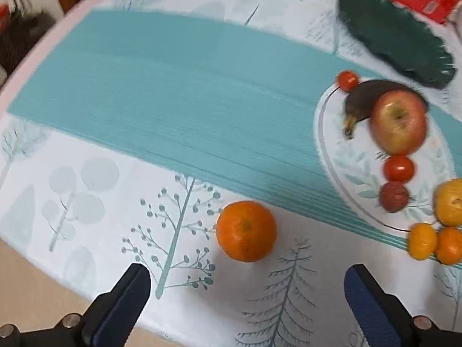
If the red apple were picked up and set down at the orange near <246, 227>, it would have traveled across the image to the left.
Vertical direction in the photo, the red apple to the orange near <246, 227>: down.
